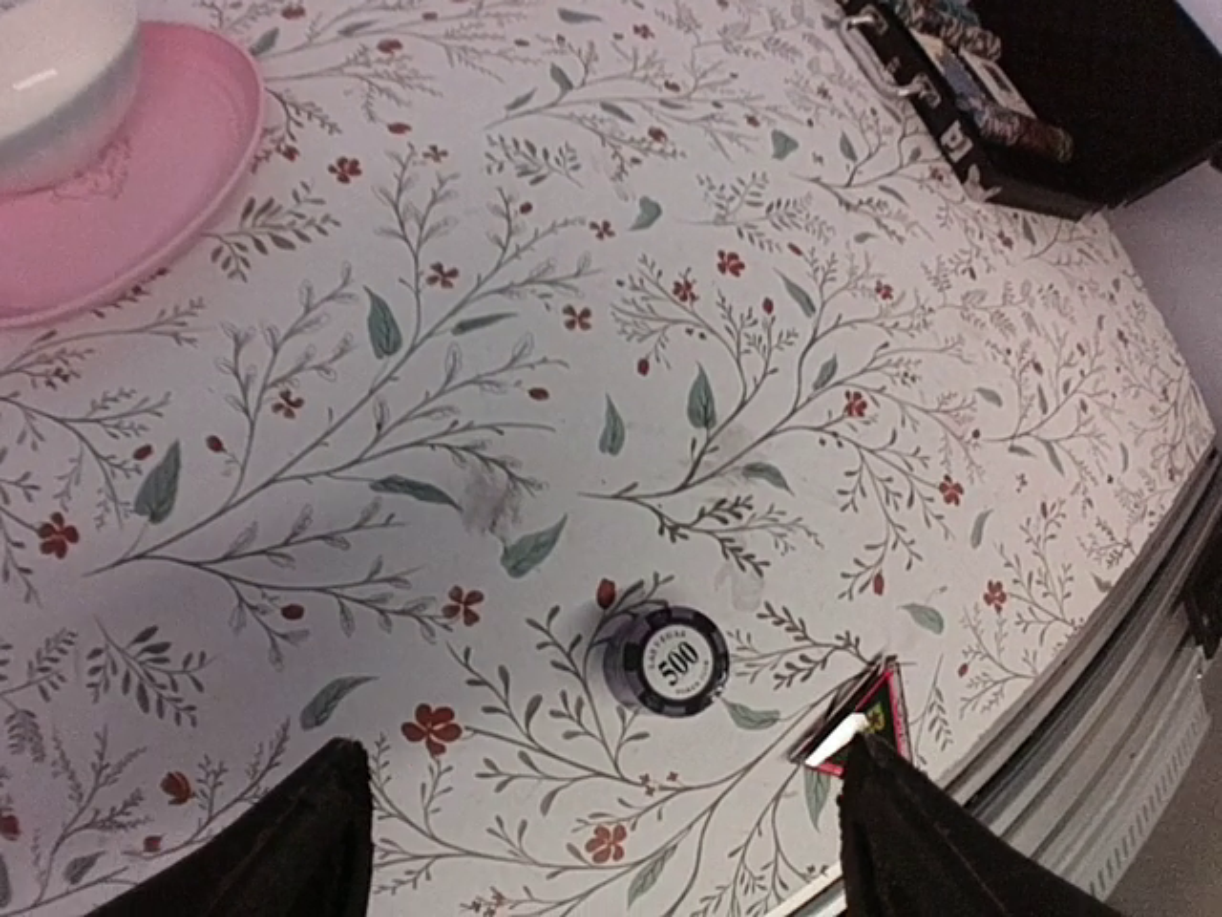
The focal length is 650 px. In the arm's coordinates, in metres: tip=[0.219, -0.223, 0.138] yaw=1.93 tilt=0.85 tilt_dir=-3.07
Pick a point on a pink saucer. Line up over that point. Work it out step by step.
Pink saucer: at (83, 239)
Where the gripper would land: (488, 725)
Offset right in the picture ≈ -0.207 m
Offset up in the picture ≈ 0.182 m
Picture right, in the arm's axes = (cos(yaw), sin(yaw)) = (cos(1.93), sin(1.93)) = (-0.352, 0.936)
Picture up, in the arm's axes = (-sin(yaw), cos(yaw)) = (-0.936, -0.352)
Move = offset right × picture right + offset up × picture up = -0.207 × (-0.352, 0.936) + 0.182 × (-0.936, -0.352) = (-0.097, -0.258) m
Goal = tip + move = (0.219, -0.223) + (-0.097, -0.258) = (0.122, -0.481) m
Length of the move = √((-0.097)² + (-0.258)²) = 0.276 m
Already lined up (within 0.02 m)? 0.276 ≥ 0.02, so no
